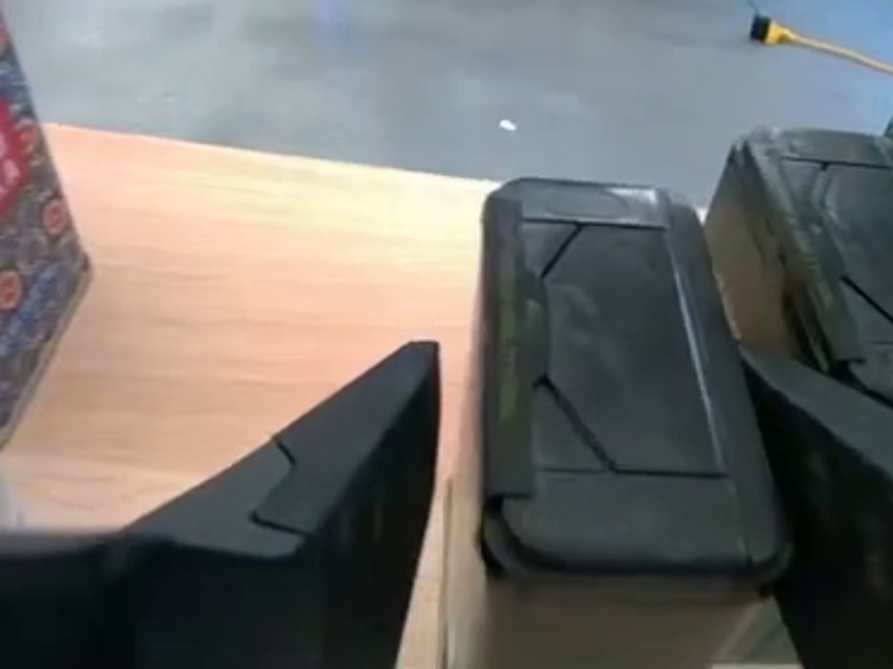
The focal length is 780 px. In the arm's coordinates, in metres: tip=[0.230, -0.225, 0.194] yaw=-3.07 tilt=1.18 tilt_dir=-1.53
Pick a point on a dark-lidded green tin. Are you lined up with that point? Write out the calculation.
Dark-lidded green tin: pixel (614, 354)
Spot straight below the gripper: (590, 375)
Error right in the picture ≈ -0.001 m
Error up in the picture ≈ -0.012 m, ignoring height (the point only appears above the landing spot because of the viewpoint)
Picture right, in the arm's axes = (cos(yaw), sin(yaw)) = (cos(-3.07), sin(-3.07)) = (-0.997, -0.072)
Picture up, in the arm's axes = (-sin(yaw), cos(yaw)) = (0.072, -0.997)
Move = error right · picture right + error up · picture up = -0.001 · (-0.997, -0.072) + (-0.012) · (0.072, -0.997) = (0.000, 0.012) m
Target = tip + move = (0.230, -0.225) + (0.000, 0.012) = (0.230, -0.213) m
Length of the move = √(0.000² + 0.012²) = 0.012 m
Lined up (within 0.02 m)? 0.012 < 0.02, so yes
